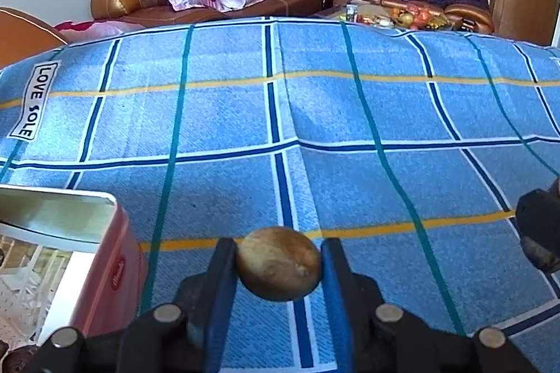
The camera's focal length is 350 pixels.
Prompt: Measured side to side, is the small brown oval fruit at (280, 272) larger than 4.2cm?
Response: No

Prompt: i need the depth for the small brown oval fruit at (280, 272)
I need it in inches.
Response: 4.1

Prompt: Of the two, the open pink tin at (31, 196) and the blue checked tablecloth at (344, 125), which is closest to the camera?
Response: open pink tin

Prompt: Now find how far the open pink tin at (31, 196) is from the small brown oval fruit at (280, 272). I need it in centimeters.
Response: 14.8

